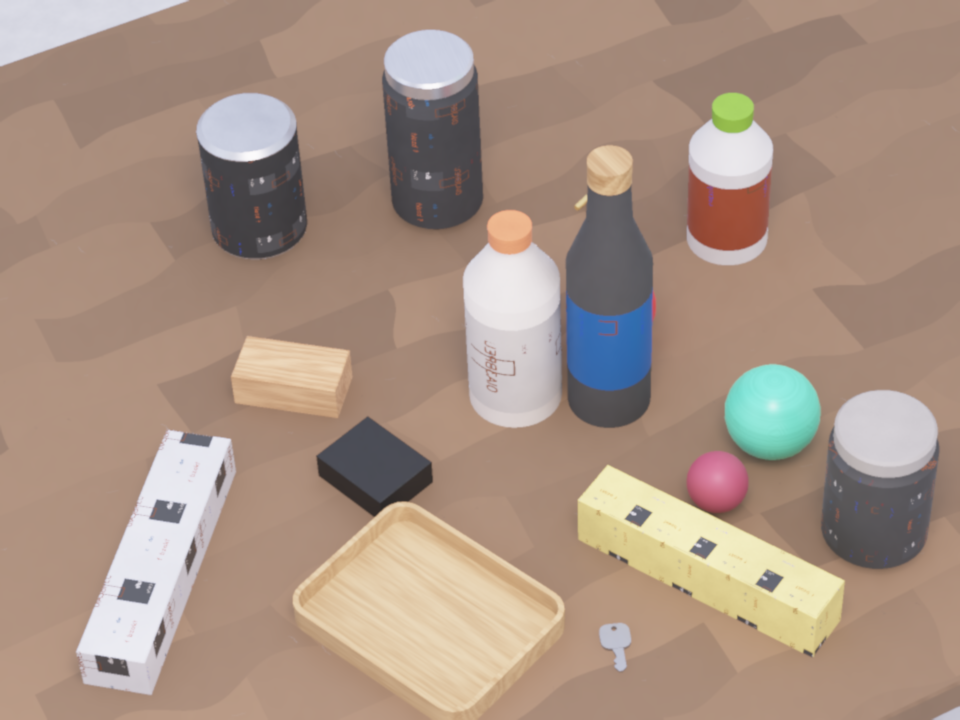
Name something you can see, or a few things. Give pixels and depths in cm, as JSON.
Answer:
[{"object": "bottle", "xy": [609, 300], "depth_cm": 179.9}]

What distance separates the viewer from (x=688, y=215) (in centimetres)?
199.9

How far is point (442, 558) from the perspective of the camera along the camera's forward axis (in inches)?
71.42

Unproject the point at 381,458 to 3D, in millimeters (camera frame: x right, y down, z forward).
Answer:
(-69, 69, 1851)

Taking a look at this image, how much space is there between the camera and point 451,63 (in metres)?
1.946

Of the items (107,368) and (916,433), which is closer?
(916,433)

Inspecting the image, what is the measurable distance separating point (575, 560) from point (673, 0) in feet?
1.981

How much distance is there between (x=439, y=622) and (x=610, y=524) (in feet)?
0.435

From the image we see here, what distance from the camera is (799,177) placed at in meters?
2.065

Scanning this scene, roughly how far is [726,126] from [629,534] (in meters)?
0.328

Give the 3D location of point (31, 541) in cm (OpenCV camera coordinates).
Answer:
(-31.1, 12.6, 184.1)

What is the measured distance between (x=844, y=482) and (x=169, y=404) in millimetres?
501

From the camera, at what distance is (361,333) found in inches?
77.42

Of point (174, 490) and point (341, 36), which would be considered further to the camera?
point (341, 36)

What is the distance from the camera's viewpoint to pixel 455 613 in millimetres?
1781

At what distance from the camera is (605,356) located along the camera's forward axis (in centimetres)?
184.0

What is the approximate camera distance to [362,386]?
1.930m

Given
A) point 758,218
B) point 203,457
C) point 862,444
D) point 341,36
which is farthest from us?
point 341,36
